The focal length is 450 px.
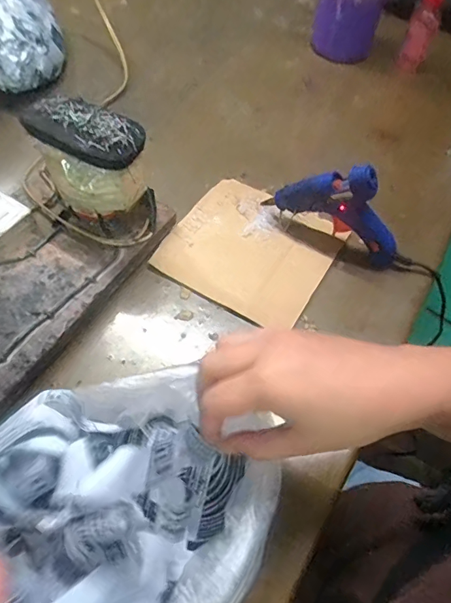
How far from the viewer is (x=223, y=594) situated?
229 millimetres

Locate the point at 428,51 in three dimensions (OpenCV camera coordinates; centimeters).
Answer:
(29.3, -35.8, 66.7)

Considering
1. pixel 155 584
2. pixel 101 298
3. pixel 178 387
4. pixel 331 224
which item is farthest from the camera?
pixel 331 224

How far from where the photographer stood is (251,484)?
0.266 metres

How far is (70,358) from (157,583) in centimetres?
25.6

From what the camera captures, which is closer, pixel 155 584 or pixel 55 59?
pixel 155 584

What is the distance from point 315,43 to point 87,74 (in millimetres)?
383

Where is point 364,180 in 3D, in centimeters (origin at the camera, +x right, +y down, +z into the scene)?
(12.5, -10.7, 40.9)

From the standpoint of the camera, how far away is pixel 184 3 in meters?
0.994

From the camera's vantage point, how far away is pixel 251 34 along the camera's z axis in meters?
0.961

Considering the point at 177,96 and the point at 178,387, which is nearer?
the point at 178,387

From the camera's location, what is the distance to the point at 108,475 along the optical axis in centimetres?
15.8

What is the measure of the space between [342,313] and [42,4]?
601 mm

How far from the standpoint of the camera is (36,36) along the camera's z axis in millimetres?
587

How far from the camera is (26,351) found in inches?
14.21

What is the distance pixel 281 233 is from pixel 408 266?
0.136m

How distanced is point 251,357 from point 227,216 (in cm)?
28.0

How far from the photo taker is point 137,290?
43.9cm

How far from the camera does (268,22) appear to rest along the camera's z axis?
36.57 inches

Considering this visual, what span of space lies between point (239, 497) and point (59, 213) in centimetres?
32.5

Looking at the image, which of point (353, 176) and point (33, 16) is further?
point (33, 16)

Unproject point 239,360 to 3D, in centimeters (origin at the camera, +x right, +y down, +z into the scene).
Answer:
(0.8, 3.3, 24.6)

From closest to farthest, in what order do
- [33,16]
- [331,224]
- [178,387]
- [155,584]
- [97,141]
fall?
1. [155,584]
2. [178,387]
3. [97,141]
4. [331,224]
5. [33,16]
